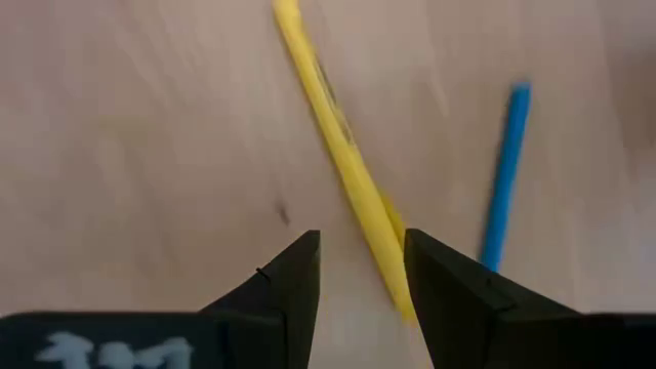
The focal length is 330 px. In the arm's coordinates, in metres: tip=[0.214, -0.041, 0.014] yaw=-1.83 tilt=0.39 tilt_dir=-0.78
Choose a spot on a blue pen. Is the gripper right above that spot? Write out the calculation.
Blue pen: at (504, 174)
Where the gripper would land: (343, 229)
Offset right in the image ≈ 0.076 m
Offset up in the image ≈ 0.022 m
Image right, in the arm's axes = (cos(yaw), sin(yaw)) = (cos(-1.83), sin(-1.83)) = (-0.256, -0.967)
Image up, in the arm's axes = (-sin(yaw), cos(yaw)) = (0.967, -0.256)
Move = offset right × image right + offset up × image up = 0.076 × (-0.256, -0.967) + 0.022 × (0.967, -0.256) = (0.002, -0.079) m
Target = tip + move = (0.214, -0.041) + (0.002, -0.079) = (0.216, -0.120) m
Distance to move = √(0.002² + (-0.079)²) = 0.079 m
Lined up (within 0.02 m)? 0.079 ≥ 0.02, so no
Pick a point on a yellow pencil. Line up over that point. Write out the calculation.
Yellow pencil: at (343, 154)
Where the gripper would land: (343, 229)
Offset right in the image ≈ -0.001 m
Offset up in the image ≈ 0.031 m
Image right, in the arm's axes = (cos(yaw), sin(yaw)) = (cos(-1.83), sin(-1.83)) = (-0.256, -0.967)
Image up, in the arm's axes = (-sin(yaw), cos(yaw)) = (0.967, -0.256)
Move = offset right × image right + offset up × image up = -0.001 × (-0.256, -0.967) + 0.031 × (0.967, -0.256) = (0.030, -0.007) m
Target = tip + move = (0.214, -0.041) + (0.030, -0.007) = (0.244, -0.048) m
Distance to move = √(0.030² + (-0.007)²) = 0.031 m
Lined up already (within 0.02 m)? 0.031 ≥ 0.02, so no
